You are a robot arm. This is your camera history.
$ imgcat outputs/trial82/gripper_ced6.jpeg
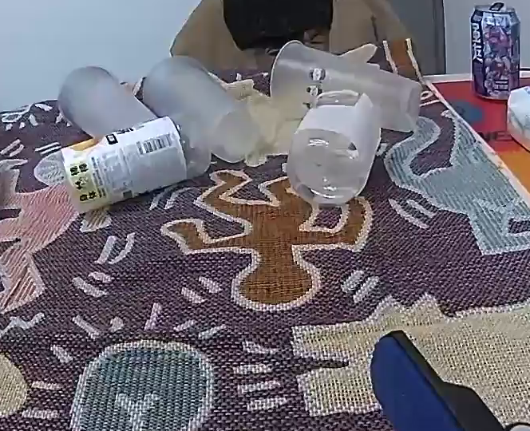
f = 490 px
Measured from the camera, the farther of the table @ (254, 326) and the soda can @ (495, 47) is the soda can.
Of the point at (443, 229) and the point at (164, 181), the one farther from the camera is the point at (164, 181).
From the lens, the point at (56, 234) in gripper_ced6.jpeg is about 40.2 cm away.
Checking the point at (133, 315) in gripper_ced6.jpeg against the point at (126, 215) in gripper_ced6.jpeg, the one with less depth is the point at (133, 315) in gripper_ced6.jpeg.
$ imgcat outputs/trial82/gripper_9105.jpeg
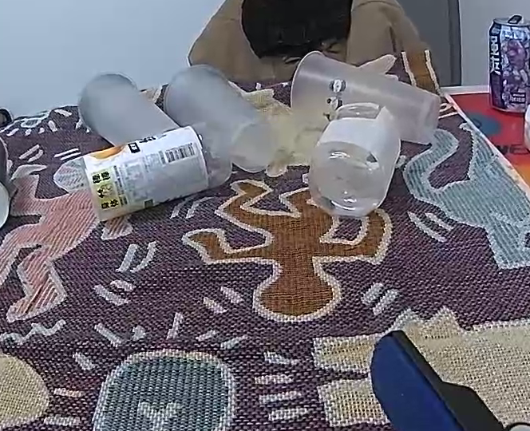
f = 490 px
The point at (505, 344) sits 25.6 cm from the camera.
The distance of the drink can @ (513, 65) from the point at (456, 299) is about 36.9 cm.
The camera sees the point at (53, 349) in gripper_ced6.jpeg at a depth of 28.2 cm.
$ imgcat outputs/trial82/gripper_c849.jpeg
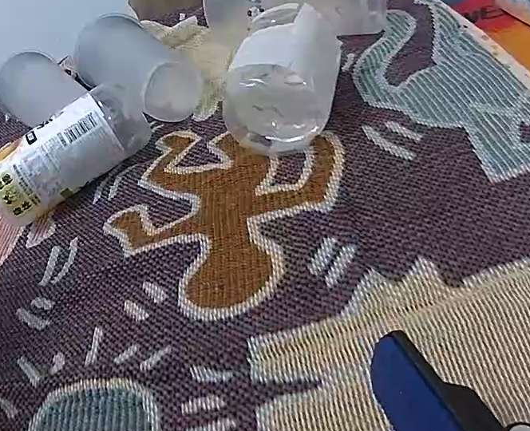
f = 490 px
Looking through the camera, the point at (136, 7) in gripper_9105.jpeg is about 171.3 cm away.
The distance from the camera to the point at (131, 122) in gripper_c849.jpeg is 35.9 cm.
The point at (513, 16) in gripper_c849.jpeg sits 35.3 cm from the camera.
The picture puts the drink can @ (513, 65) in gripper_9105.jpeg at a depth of 52.4 cm.
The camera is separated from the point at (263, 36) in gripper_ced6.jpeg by 109.0 cm.
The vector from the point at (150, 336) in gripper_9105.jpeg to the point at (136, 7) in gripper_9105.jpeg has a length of 170.9 cm.
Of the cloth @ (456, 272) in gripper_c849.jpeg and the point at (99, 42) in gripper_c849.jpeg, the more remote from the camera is the point at (99, 42) in gripper_c849.jpeg.
